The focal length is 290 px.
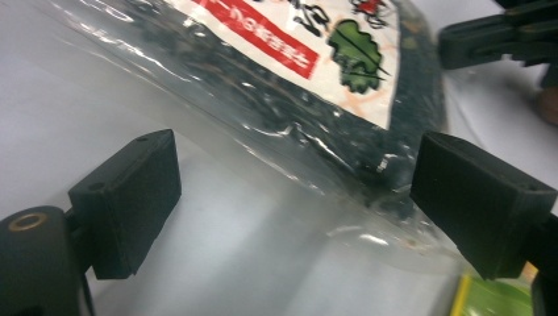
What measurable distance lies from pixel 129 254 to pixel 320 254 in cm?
6.8

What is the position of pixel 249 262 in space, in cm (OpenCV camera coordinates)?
(-1.0, 3.6, 9.8)

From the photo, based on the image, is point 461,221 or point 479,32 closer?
point 461,221

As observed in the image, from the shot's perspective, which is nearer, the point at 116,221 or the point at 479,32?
the point at 116,221

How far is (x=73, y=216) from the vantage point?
6.3 centimetres

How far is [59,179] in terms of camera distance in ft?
0.286

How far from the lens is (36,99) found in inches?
3.73

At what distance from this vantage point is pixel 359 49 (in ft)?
0.393

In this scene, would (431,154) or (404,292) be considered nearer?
(431,154)

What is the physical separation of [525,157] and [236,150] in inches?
8.42

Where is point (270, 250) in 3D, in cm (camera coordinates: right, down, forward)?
(-0.3, 3.3, 10.3)

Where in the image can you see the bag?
[296, 99]

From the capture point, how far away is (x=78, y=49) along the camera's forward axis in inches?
4.26

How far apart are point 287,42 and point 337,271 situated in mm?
90

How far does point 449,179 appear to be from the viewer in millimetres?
81

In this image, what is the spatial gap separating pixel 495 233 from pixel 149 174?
0.087m

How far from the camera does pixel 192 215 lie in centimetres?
9.8

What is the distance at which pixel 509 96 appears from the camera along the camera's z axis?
0.782ft
